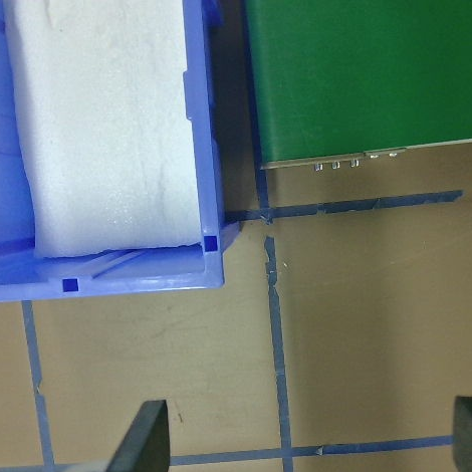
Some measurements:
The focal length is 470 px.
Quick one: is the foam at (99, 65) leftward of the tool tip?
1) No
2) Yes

2

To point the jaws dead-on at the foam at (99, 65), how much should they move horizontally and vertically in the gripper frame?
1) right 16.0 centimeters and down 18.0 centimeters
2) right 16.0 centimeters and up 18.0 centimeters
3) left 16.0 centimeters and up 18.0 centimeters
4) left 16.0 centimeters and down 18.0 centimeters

3

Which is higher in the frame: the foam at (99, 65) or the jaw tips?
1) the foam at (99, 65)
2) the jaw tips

1

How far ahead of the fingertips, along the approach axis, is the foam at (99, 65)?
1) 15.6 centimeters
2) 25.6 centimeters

2

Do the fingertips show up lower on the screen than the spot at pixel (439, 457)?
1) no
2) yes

1

